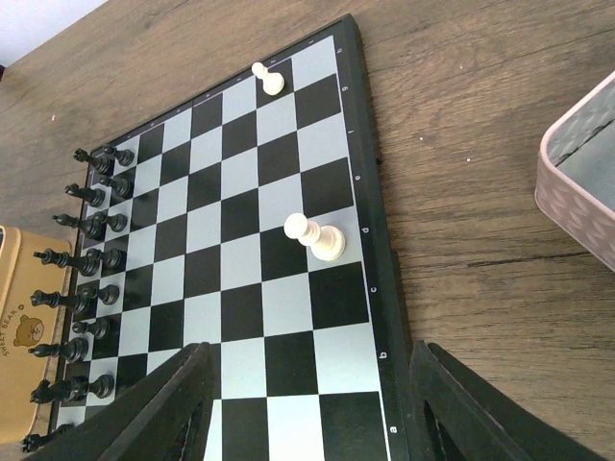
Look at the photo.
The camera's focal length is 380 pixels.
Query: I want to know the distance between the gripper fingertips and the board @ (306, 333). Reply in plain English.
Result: 0.107 metres away.
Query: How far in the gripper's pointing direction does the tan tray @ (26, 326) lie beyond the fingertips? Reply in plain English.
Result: Approx. 0.182 metres.
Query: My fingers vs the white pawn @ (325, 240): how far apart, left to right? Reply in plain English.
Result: Probably 0.007 metres to the right.
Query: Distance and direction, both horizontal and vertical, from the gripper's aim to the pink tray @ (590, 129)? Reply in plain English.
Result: Go 0.122 metres to the right and 0.043 metres up.
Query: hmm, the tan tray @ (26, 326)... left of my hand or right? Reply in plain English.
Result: Hmm, left.
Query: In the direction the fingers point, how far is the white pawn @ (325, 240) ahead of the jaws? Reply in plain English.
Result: Around 0.100 metres forward.
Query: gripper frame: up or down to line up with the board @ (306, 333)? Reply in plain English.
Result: In the gripper's frame, the vertical direction toward the board @ (306, 333) is down.
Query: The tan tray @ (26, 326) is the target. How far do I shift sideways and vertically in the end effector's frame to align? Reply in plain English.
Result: In the gripper's frame, pointing the fingers straight at the tan tray @ (26, 326) calls for a shift of 0.247 metres to the left and 0.141 metres down.
